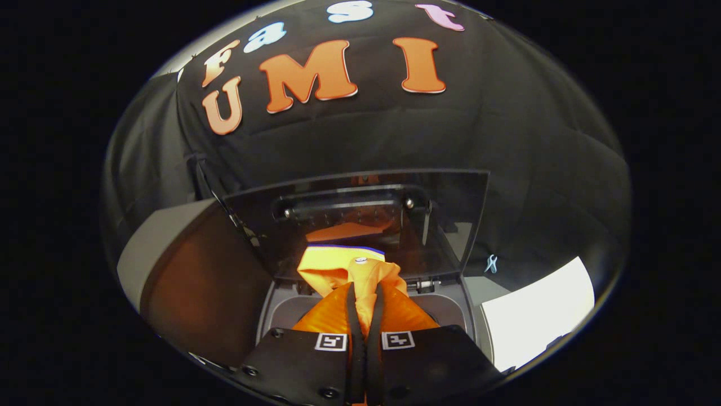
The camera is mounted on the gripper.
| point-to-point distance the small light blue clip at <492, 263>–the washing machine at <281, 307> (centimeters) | 117.4 |
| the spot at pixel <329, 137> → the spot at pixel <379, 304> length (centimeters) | 68.5 |
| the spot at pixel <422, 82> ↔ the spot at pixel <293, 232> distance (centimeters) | 65.7 |
